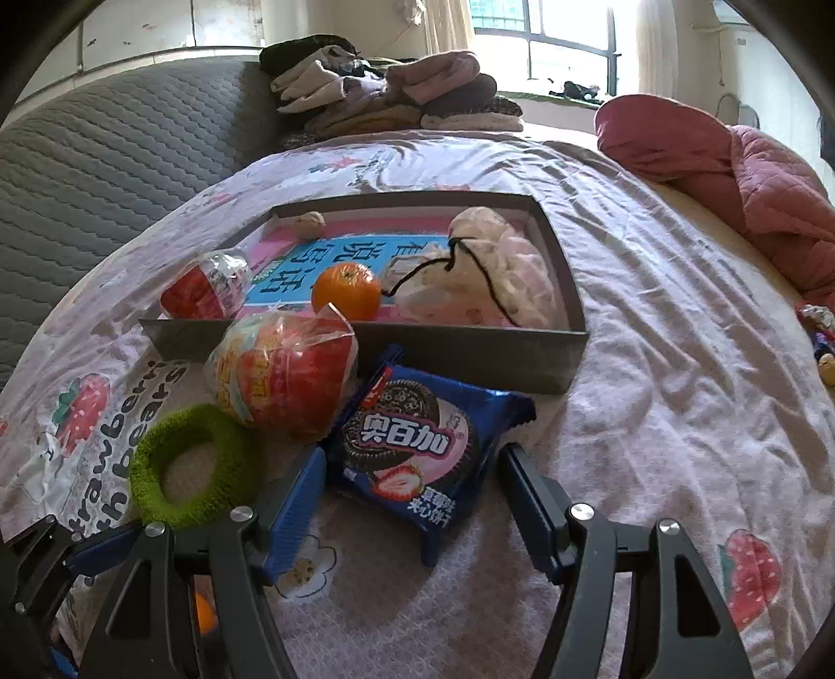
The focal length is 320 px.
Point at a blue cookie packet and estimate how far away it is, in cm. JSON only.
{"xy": [413, 444], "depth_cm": 10.7}
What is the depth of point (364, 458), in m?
0.11
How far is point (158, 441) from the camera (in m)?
0.12
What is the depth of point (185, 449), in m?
0.13
